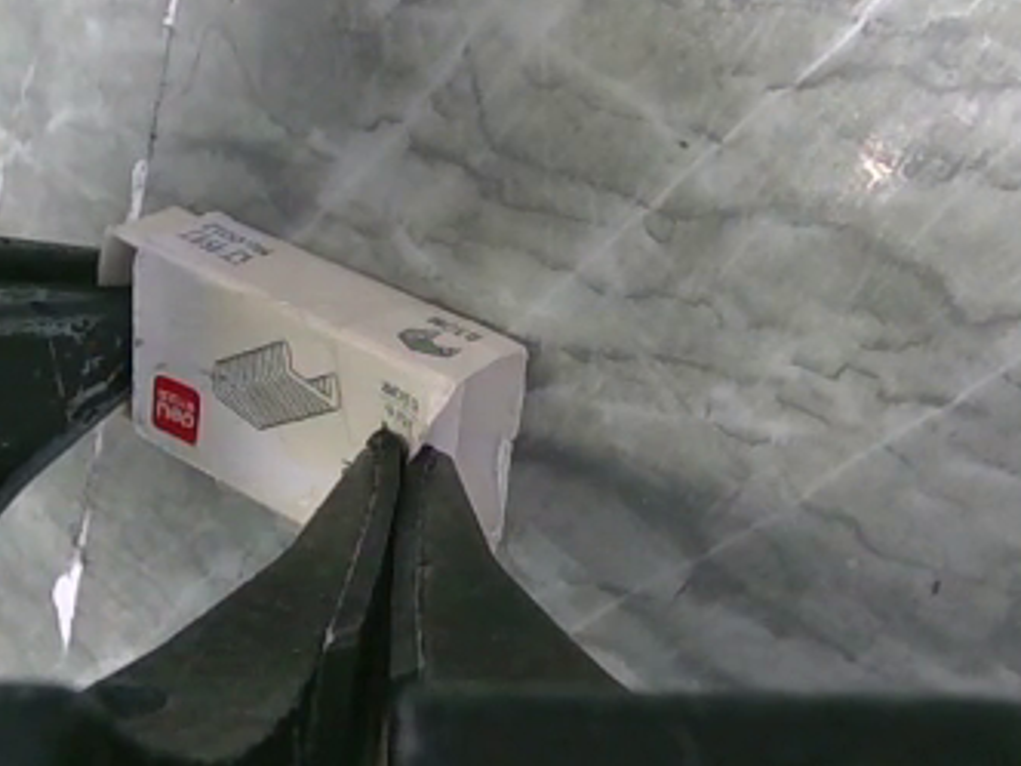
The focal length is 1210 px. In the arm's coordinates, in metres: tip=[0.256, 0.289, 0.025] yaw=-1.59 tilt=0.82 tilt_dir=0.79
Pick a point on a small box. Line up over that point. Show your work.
Small box: pixel (281, 358)
Spot straight below the gripper: (468, 444)
Offset right in the image ~ -0.018 m
Offset up in the image ~ 0.013 m
Image right, in the arm's axes = (cos(yaw), sin(yaw)) = (cos(-1.59), sin(-1.59)) = (-0.019, -1.000)
Image up, in the arm's axes = (-sin(yaw), cos(yaw)) = (1.000, -0.019)
Move = offset right * image right + offset up * image up = -0.018 * (-0.019, -1.000) + 0.013 * (1.000, -0.019) = (0.013, 0.018) m
Target = tip + move = (0.256, 0.289) + (0.013, 0.018) = (0.269, 0.307) m
Distance to move = sqrt(0.013**2 + 0.018**2) = 0.022 m
Lined up before the move (within 0.02 m)? 0.022 >= 0.02, so no
